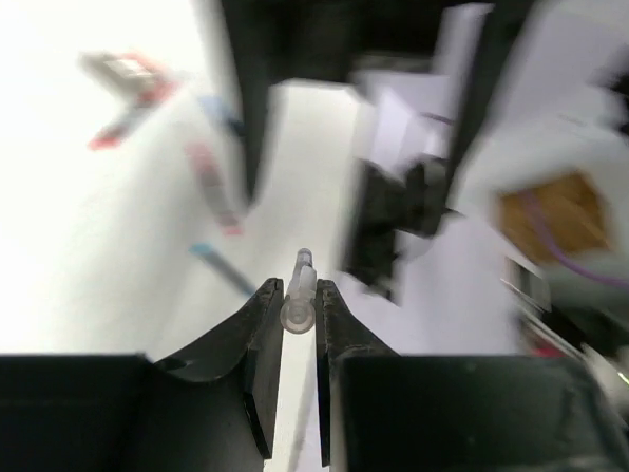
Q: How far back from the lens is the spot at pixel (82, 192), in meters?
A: Its depth is about 0.383 m.
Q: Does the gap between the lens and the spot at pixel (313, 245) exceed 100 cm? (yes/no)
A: No
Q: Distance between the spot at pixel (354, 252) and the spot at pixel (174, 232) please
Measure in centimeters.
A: 25.6 cm or so.
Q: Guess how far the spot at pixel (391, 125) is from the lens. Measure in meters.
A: Its depth is about 0.745 m.
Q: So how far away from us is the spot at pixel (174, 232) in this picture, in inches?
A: It's roughly 16.9 in from the lens.
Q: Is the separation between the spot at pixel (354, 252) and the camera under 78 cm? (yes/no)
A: Yes
